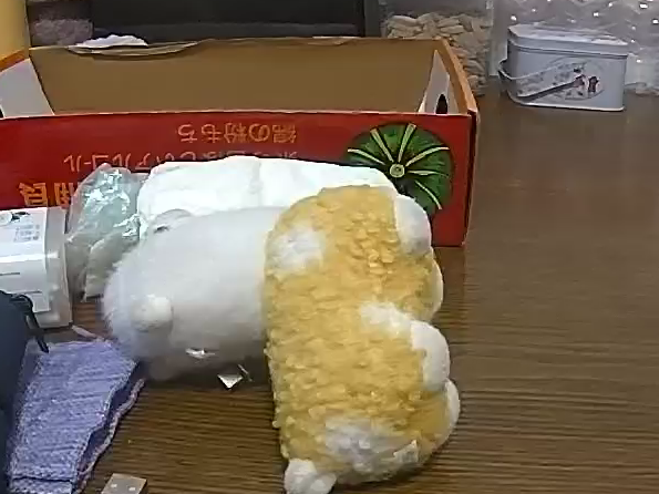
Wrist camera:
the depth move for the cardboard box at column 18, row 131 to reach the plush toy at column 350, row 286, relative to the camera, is closer
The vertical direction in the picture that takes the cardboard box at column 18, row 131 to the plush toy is down.
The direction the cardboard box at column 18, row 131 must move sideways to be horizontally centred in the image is right.
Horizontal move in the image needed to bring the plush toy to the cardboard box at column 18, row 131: left.
